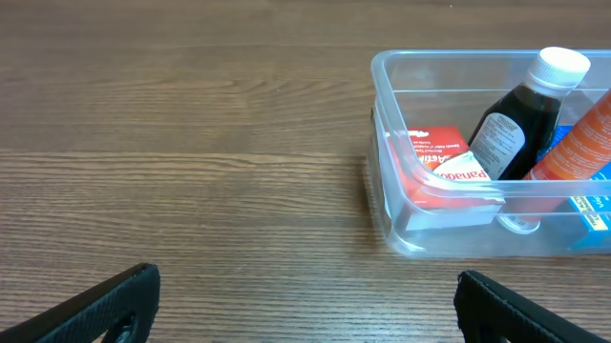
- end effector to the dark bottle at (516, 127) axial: 14.8cm
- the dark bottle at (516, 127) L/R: right
